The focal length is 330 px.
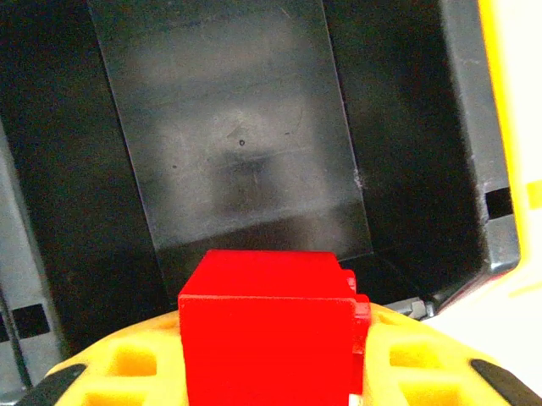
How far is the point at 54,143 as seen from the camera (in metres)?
0.089

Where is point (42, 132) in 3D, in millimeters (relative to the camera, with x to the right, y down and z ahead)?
(-59, -18, 85)

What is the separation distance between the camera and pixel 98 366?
0.063 meters

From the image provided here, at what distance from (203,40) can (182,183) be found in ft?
0.204

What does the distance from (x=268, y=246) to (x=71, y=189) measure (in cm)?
8.5

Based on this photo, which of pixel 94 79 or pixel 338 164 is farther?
pixel 338 164

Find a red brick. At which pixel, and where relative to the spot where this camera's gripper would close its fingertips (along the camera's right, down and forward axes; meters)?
(262, 314), offset (-0.003, -0.013, -0.028)

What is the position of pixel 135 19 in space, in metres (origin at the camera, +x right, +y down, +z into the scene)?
(-0.057, -0.077, 0.138)

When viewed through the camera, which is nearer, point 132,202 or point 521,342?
point 132,202

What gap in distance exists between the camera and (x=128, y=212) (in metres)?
0.127

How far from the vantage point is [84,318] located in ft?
0.274

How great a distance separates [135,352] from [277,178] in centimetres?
9.7

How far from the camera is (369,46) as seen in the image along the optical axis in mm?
114

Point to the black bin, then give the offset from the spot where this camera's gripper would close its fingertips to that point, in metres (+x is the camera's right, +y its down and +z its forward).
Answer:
[237,143], offset (-0.017, -0.061, 0.053)

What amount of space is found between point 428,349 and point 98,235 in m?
0.093

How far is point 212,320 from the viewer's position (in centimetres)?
6.6

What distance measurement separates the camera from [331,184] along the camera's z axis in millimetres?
153

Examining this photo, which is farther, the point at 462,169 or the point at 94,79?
the point at 94,79

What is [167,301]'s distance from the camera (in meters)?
0.147
